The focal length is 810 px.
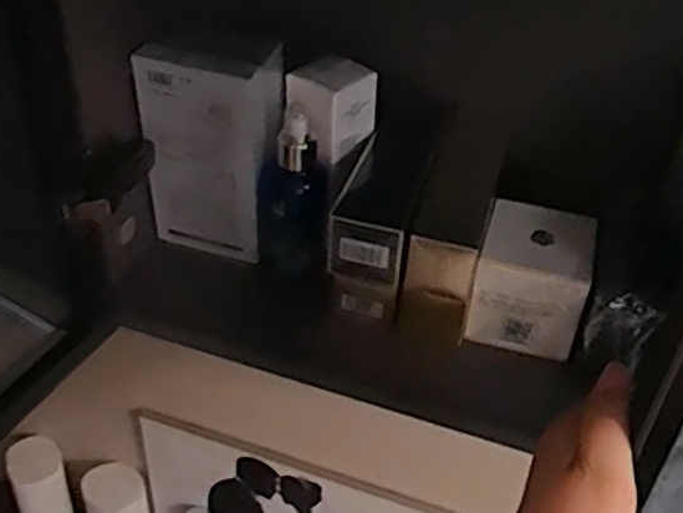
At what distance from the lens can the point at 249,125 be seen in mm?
583

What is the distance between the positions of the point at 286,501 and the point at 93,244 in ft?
2.17

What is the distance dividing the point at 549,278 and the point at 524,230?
5.0 cm

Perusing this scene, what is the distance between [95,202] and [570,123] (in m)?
0.35

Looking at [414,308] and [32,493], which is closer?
[414,308]

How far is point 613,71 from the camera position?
0.59m

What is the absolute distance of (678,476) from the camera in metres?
0.40

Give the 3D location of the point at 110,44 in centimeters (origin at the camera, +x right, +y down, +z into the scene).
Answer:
(-15.5, -14.2, 54.4)

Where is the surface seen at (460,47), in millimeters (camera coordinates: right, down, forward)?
(97, -169, 655)

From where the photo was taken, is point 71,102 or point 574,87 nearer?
point 71,102

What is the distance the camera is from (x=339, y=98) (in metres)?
0.59

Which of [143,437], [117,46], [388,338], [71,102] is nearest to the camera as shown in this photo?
[71,102]

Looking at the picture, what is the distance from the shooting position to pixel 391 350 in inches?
24.03

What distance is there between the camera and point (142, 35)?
567 mm

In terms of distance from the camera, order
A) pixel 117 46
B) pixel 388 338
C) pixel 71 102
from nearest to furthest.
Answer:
pixel 71 102
pixel 117 46
pixel 388 338

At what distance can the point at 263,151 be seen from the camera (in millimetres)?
598

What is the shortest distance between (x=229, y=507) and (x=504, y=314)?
751 millimetres

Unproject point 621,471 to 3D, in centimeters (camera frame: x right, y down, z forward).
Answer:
(12.7, 9.7, 36.4)

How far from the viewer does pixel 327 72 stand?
0.60 meters

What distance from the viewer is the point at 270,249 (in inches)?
25.73

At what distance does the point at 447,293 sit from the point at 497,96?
7.72 inches

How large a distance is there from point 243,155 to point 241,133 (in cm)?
2.0

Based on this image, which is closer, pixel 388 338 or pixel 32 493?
pixel 388 338
